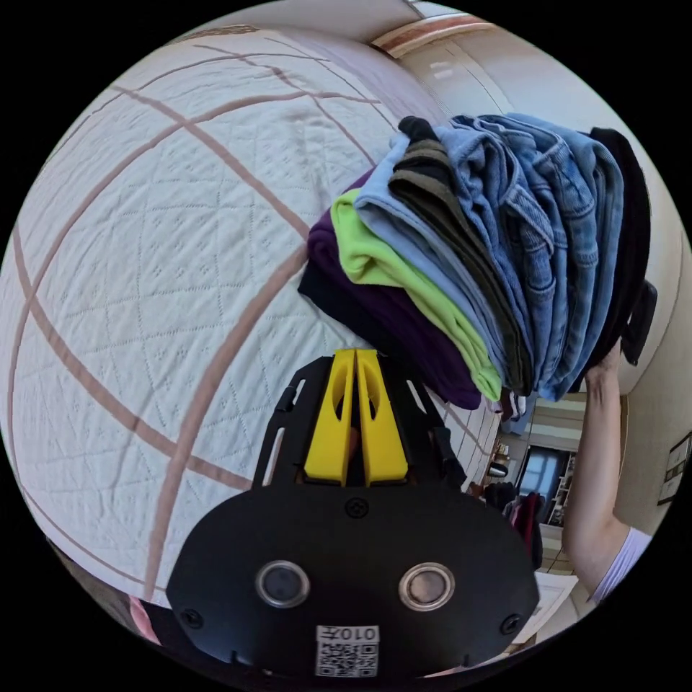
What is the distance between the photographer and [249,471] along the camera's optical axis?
15.7cm

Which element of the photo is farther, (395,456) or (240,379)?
(240,379)

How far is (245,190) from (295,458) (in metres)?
0.221

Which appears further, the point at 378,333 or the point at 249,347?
the point at 378,333

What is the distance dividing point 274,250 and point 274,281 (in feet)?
0.099

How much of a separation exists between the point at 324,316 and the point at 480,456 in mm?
1004

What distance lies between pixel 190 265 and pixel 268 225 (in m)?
0.080

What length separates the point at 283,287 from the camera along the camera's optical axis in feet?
0.576

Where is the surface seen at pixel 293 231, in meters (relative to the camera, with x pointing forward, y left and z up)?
(0.174, 0.055, 0.119)

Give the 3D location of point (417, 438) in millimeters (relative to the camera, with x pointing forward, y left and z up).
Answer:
(71, -26, -33)

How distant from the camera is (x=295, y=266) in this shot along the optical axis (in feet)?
0.591

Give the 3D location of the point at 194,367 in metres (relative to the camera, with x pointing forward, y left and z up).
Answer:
(0.131, 0.121, -0.011)

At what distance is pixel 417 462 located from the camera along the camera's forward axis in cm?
6.3

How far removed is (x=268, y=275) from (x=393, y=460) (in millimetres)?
172

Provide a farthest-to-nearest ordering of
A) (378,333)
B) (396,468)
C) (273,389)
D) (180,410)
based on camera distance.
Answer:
(378,333)
(273,389)
(180,410)
(396,468)

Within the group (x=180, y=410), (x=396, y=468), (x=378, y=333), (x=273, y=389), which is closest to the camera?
(x=396, y=468)

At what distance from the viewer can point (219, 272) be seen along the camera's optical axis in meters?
0.139

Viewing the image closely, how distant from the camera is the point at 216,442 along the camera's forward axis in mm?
140

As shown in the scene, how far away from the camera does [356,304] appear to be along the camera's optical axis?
0.685ft

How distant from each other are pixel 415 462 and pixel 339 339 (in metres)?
0.170

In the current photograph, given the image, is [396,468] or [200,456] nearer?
[396,468]

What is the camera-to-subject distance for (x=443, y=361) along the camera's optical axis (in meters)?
0.245

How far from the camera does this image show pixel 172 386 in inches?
4.71
